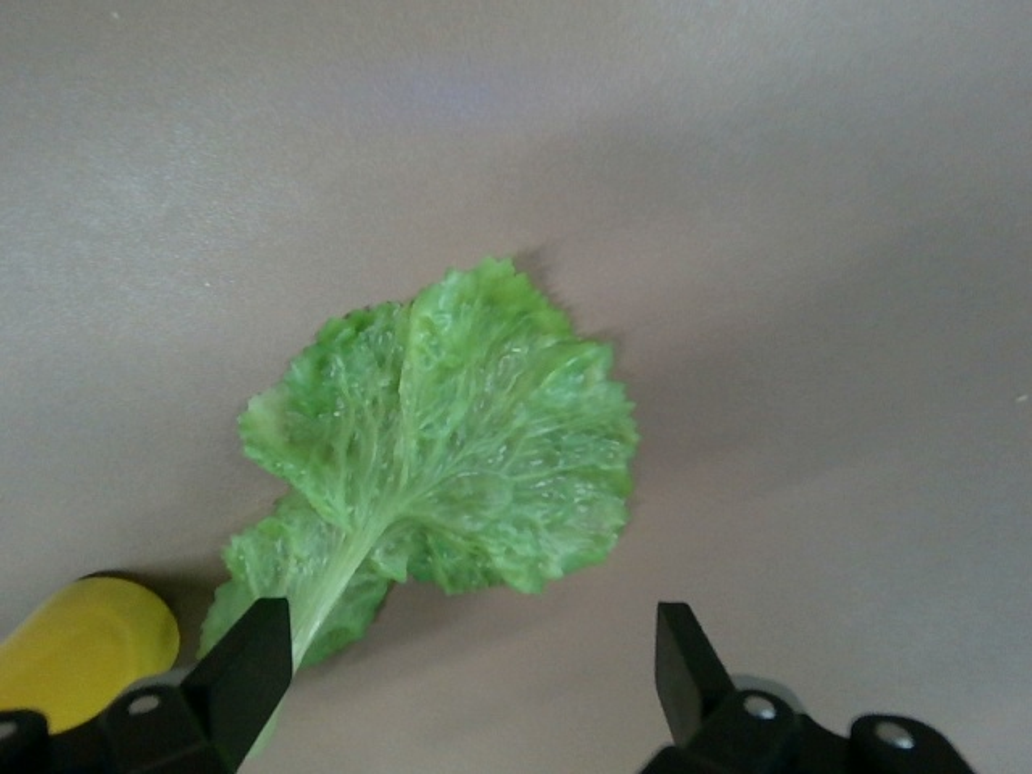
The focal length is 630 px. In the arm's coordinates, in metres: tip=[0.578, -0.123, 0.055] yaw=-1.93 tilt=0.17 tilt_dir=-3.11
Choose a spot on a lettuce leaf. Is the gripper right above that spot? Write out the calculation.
Lettuce leaf: at (444, 460)
Spot straight below the gripper: (477, 547)
Gap right in the picture ≈ -0.009 m
Gap up in the picture ≈ 0.030 m
Picture right, in the arm's axes = (cos(yaw), sin(yaw)) = (cos(-1.93), sin(-1.93)) = (-0.352, -0.936)
Picture up, in the arm's axes = (-sin(yaw), cos(yaw)) = (0.936, -0.352)
Move = gap right × picture right + gap up × picture up = -0.009 × (-0.352, -0.936) + 0.030 × (0.936, -0.352) = (0.031, -0.002) m
Target = tip + move = (0.578, -0.123) + (0.031, -0.002) = (0.609, -0.125) m
Distance to move = √(0.031² + (-0.002)²) = 0.031 m
Lined up (within 0.02 m)? 0.031 ≥ 0.02, so no
